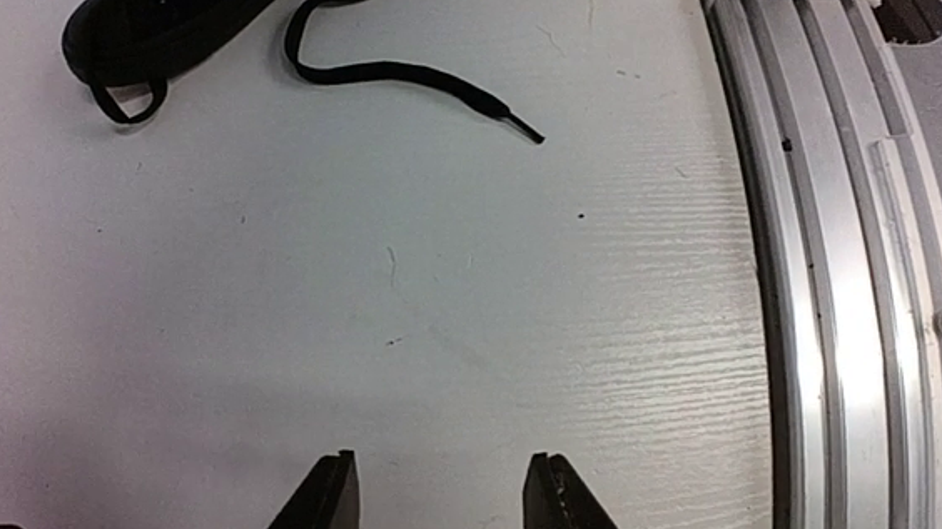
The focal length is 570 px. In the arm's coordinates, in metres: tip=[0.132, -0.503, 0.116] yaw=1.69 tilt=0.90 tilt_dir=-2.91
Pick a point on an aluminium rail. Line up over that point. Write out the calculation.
Aluminium rail: pixel (830, 266)
Spot straight below the gripper: (494, 458)
Offset right in the picture ~ 0.137 m
Offset up in the picture ~ 0.060 m
Picture right, in the arm's axes = (cos(yaw), sin(yaw)) = (cos(1.69), sin(1.69)) = (-0.119, 0.993)
Picture up, in the arm's axes = (-sin(yaw), cos(yaw)) = (-0.993, -0.119)
Move = offset right * picture right + offset up * picture up = 0.137 * (-0.119, 0.993) + 0.060 * (-0.993, -0.119) = (-0.076, 0.129) m
New position = tip + move = (0.132, -0.503) + (-0.076, 0.129) = (0.056, -0.374) m
Distance to move = sqrt((-0.076)**2 + 0.129**2) = 0.150 m
Already lined up (within 0.02 m)? 0.150 >= 0.02, so no
